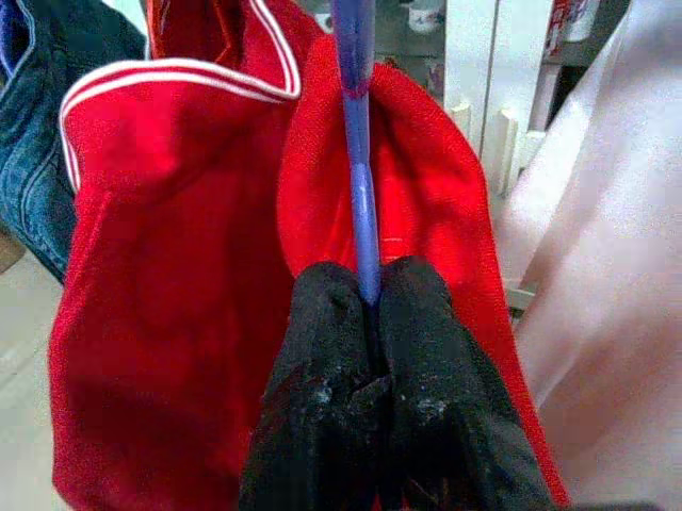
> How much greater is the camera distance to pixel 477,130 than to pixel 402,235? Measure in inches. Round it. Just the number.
22
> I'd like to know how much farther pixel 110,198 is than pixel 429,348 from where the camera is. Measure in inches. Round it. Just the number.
3
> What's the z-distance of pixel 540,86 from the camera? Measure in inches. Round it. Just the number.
26
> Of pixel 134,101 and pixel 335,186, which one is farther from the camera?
pixel 134,101
